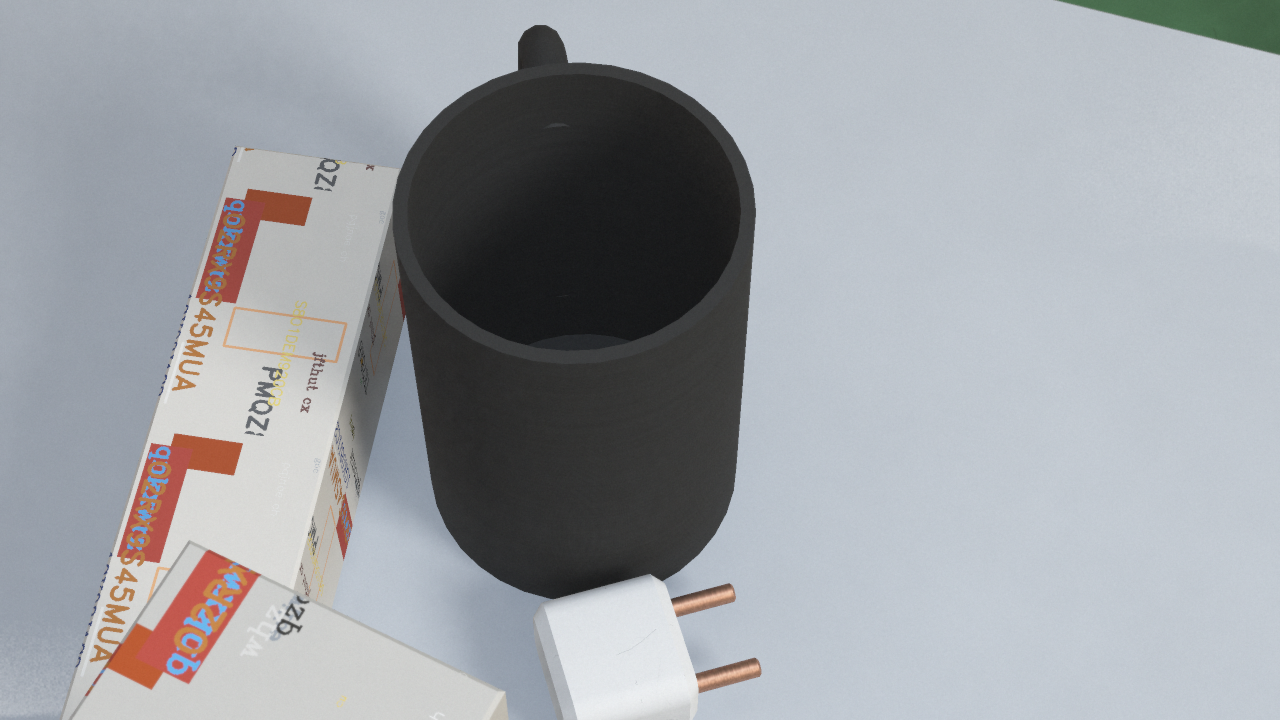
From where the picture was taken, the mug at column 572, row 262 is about 56.4 centimeters away.
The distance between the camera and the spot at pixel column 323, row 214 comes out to 56.1 centimeters.
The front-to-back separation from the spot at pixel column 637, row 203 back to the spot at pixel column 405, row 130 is 8.9 centimeters.
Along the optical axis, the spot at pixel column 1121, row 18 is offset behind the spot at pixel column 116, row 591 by 13.5 centimeters.
